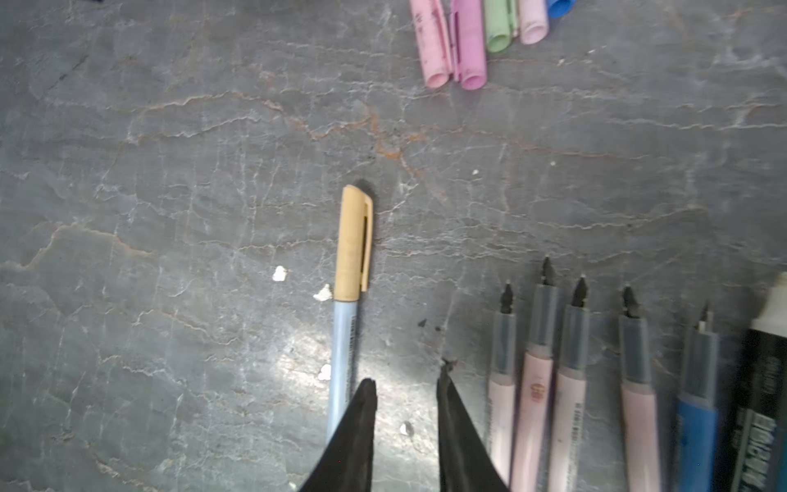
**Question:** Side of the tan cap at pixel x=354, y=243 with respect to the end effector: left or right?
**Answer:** left

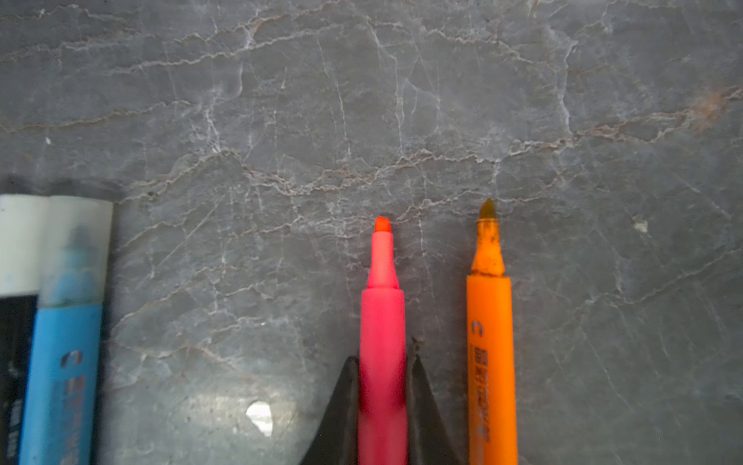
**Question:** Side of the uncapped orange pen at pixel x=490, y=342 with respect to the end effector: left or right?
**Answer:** right

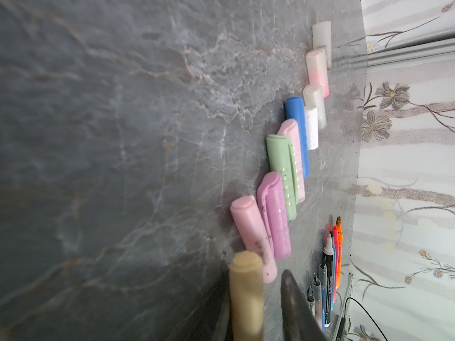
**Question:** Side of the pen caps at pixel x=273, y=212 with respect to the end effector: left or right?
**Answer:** right

